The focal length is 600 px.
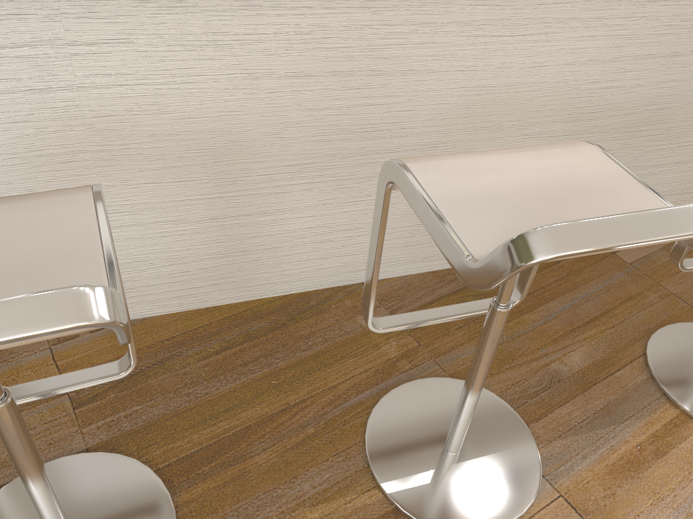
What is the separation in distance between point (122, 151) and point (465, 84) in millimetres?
849

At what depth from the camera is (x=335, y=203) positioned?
5.38 ft

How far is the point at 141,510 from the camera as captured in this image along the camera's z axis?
125cm

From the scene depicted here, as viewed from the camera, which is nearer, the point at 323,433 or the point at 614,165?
the point at 614,165

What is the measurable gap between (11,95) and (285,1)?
0.59 meters

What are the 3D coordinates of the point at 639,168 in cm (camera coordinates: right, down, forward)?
(95, -29, 194)

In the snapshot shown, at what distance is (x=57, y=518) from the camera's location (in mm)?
1089

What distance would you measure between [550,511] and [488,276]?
836 mm

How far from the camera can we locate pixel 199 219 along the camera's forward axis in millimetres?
1535

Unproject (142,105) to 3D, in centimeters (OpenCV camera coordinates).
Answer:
(-44, -33, 130)

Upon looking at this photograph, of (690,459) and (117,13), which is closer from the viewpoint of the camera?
(117,13)

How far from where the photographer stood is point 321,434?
144 centimetres

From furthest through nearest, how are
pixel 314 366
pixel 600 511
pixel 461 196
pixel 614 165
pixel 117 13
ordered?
1. pixel 314 366
2. pixel 600 511
3. pixel 117 13
4. pixel 614 165
5. pixel 461 196

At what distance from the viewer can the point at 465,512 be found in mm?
1304

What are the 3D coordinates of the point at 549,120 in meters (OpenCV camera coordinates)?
(0.57, -0.39, 1.69)

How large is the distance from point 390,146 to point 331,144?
0.16 metres

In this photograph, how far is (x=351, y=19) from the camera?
1324mm

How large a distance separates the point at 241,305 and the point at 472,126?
0.82m

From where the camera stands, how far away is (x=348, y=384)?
1560 mm

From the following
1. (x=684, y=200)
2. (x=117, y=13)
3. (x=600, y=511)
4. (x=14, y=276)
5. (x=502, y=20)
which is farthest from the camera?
(x=684, y=200)

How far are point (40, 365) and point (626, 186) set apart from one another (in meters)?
1.41

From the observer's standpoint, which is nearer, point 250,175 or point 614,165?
point 614,165

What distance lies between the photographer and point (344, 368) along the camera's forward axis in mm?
1601
